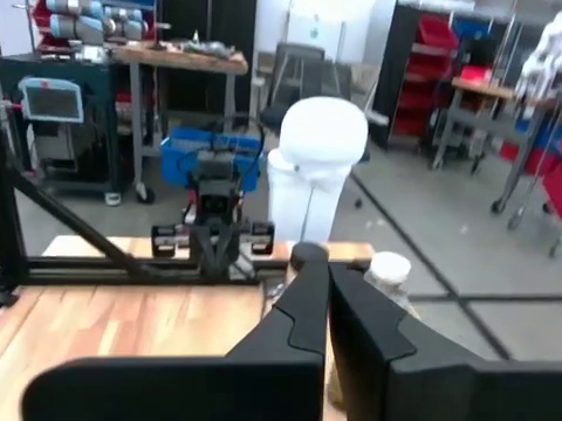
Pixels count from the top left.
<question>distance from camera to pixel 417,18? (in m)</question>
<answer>4.40 m</answer>
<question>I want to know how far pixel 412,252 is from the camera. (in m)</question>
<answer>2.50 m</answer>
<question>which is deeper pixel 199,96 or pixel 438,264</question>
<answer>pixel 199,96</answer>
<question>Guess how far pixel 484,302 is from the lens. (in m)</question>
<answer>2.07 m</answer>
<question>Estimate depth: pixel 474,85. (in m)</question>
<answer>3.82 m</answer>
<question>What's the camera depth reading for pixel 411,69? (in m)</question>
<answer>4.53 m</answer>
